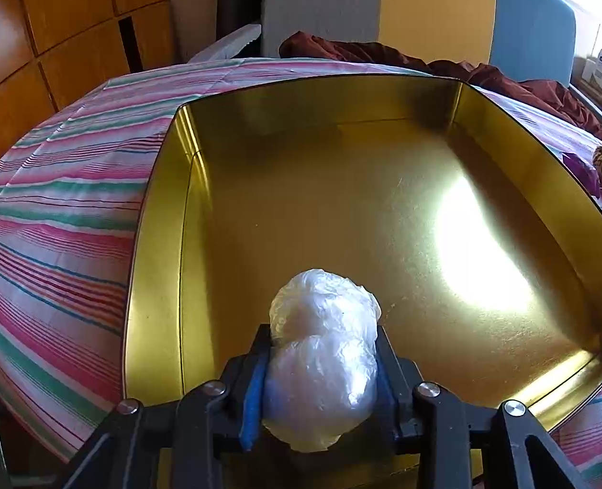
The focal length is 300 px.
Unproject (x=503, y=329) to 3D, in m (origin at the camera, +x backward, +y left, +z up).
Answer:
(-0.131, -0.113, -0.047)

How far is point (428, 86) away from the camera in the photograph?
0.768 ft

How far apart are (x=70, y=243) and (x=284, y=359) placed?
218 mm

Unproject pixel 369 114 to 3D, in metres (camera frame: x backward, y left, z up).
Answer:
(-0.254, -0.063, 0.124)

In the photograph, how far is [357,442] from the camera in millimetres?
105

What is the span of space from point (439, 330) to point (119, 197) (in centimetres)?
26.1

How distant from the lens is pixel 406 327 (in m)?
0.139

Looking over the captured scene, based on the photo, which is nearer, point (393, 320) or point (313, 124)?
point (393, 320)

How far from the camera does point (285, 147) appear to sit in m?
0.238

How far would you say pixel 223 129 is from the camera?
0.237 m

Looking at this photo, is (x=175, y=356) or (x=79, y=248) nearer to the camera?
(x=175, y=356)

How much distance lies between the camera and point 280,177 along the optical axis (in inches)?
8.41

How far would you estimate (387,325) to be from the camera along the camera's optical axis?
14.0 cm

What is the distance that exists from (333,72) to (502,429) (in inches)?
16.49

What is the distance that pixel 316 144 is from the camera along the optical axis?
23.9cm

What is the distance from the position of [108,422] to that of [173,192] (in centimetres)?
15.0

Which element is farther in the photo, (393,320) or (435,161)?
(435,161)

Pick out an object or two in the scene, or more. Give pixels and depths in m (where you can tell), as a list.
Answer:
- crumpled clear plastic bag (324, 351)
- large gold tin box (163, 217): 0.154 m
